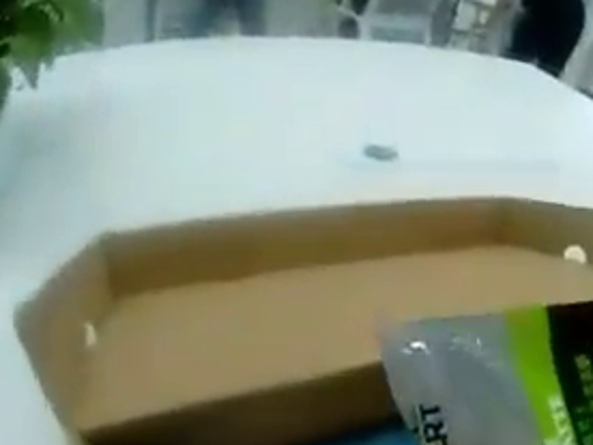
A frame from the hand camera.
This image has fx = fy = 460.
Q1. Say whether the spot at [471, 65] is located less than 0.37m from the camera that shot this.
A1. no

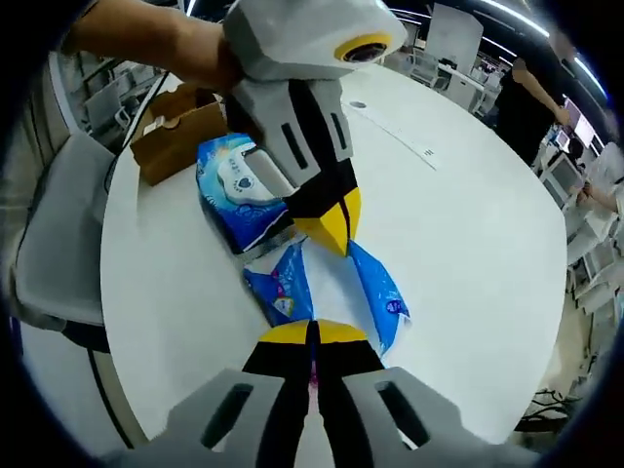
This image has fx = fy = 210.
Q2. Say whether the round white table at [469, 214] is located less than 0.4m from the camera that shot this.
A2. yes

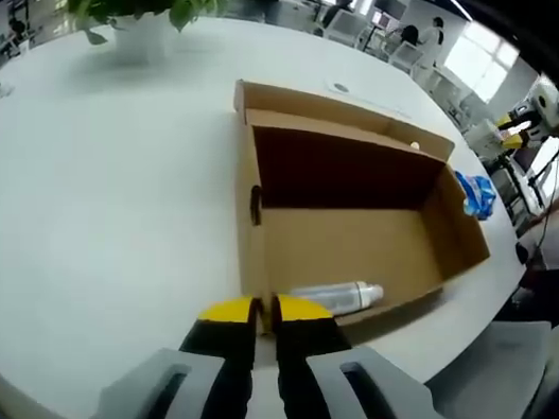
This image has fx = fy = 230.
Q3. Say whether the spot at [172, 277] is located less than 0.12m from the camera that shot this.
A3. no

